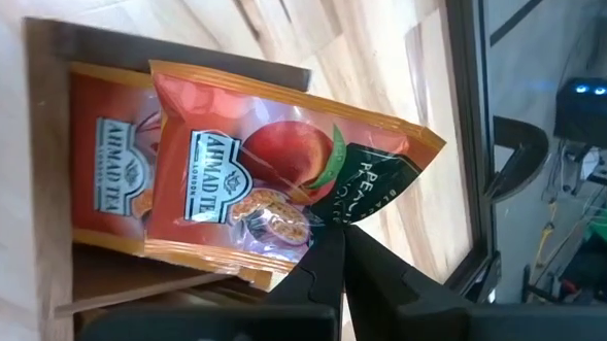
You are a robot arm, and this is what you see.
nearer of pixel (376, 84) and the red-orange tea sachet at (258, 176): red-orange tea sachet at (258, 176)
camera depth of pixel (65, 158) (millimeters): 96
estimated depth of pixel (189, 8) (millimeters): 142
